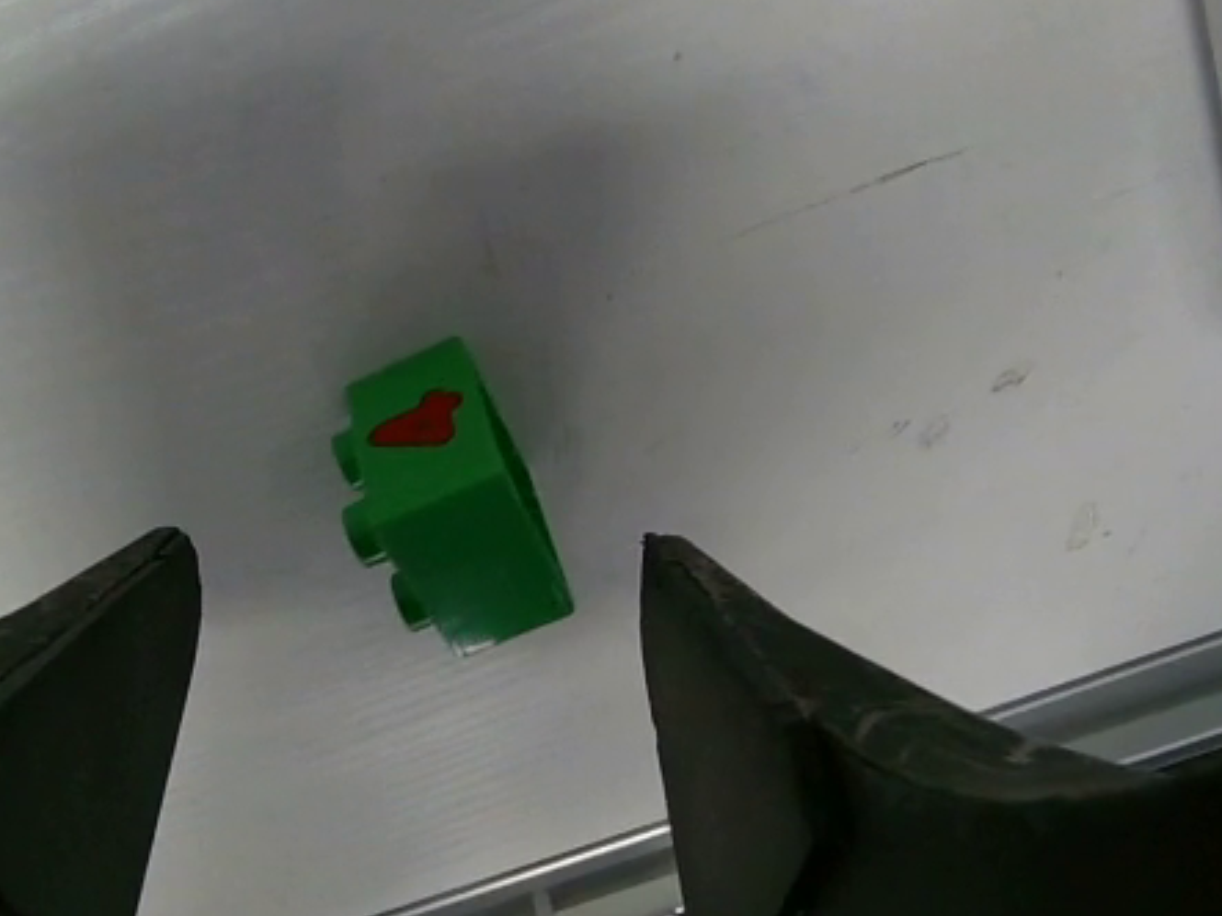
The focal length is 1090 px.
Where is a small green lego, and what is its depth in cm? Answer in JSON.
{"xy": [453, 492], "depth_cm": 13.9}
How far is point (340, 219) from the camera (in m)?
0.145
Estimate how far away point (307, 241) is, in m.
0.147
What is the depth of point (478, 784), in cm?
23.8
